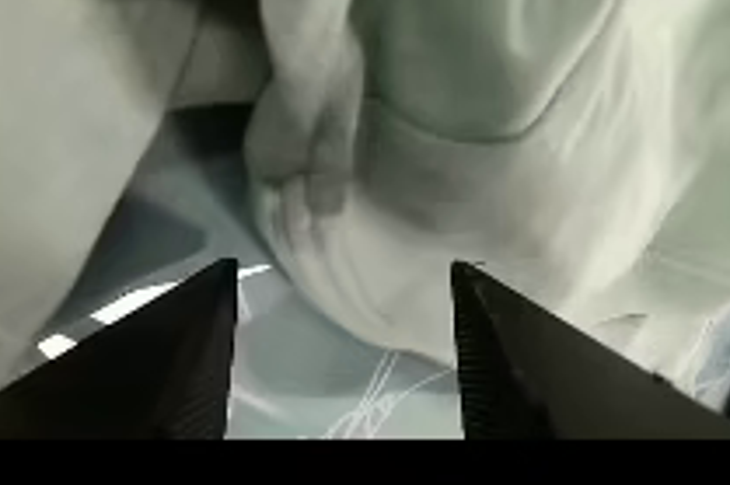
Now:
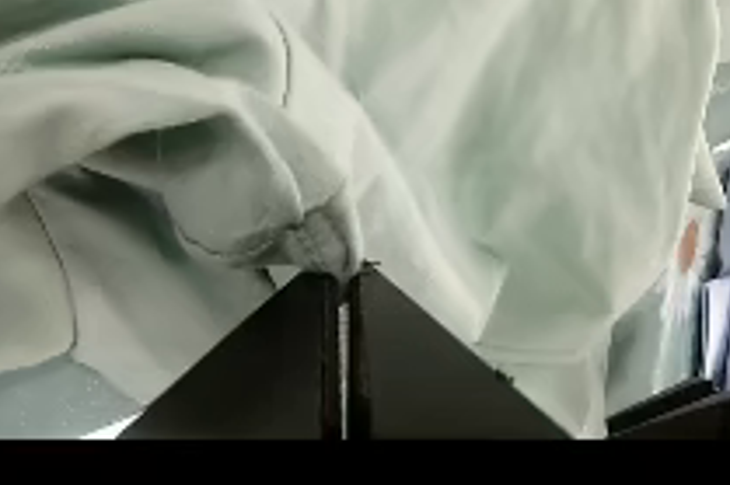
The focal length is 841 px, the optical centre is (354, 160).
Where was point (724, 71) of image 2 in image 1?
out of view
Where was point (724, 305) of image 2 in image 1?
out of view
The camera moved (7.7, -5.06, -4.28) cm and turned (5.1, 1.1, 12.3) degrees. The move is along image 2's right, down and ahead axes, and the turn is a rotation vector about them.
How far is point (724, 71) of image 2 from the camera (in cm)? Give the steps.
Same point in image 1: out of view, so can't triangulate
Depth: about 59.5 cm
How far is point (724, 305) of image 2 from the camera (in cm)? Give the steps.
Same point in image 1: out of view, so can't triangulate
Depth: about 66.4 cm
